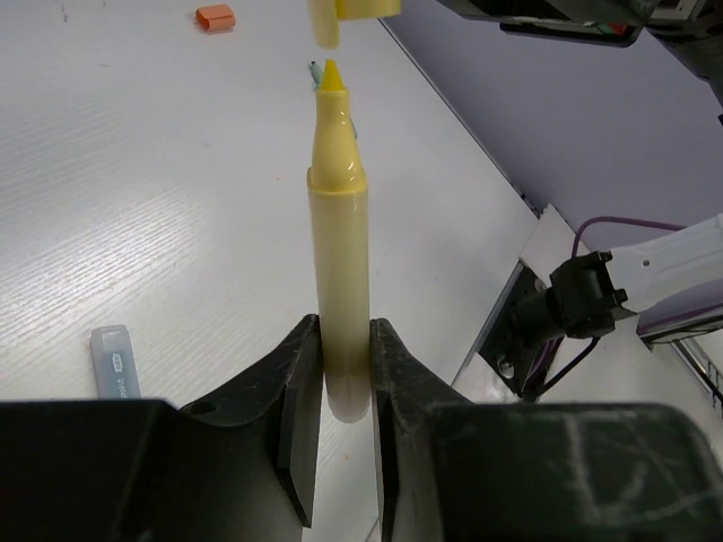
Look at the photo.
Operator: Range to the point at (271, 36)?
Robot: Approximately 0.532 m.
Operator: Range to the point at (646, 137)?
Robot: Approximately 0.655 m.
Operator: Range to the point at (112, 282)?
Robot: Approximately 0.322 m.
